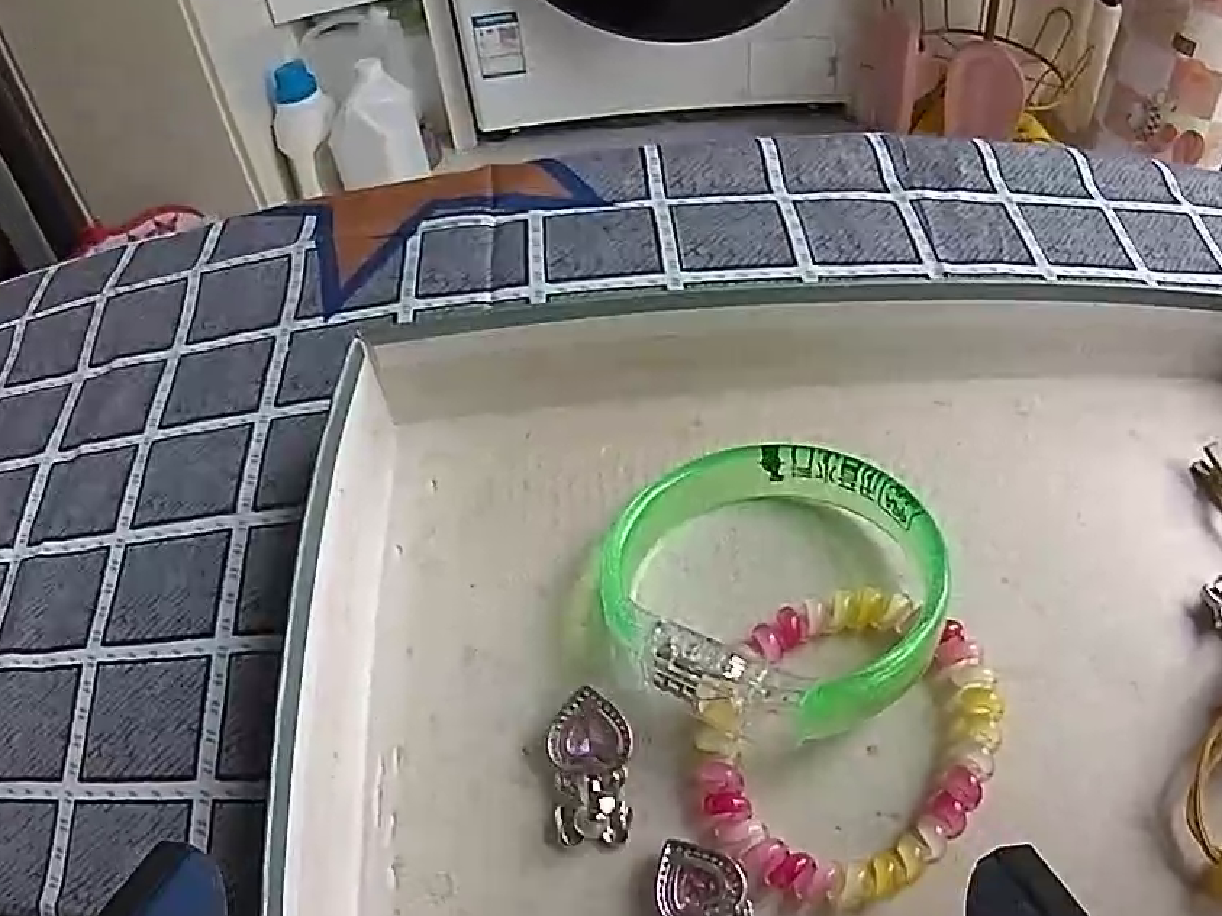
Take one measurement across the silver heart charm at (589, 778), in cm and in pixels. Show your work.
Physical size ≈ 3.3 cm
Opposite edges: (589, 686), (589, 838)
Apparent size = 838 - 686 = 152 px
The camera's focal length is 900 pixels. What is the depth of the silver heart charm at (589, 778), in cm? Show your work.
Distance = focal length · physical size / apparent size = 900 · 3.3 / 152 = 19.5 cm
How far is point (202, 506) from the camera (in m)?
0.240
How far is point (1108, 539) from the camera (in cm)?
20.2
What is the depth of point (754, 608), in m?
0.202
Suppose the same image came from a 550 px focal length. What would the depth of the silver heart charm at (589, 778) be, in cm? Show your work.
Distance = focal length · physical size / apparent size = 550 · 3.3 / 152 = 11.9 cm
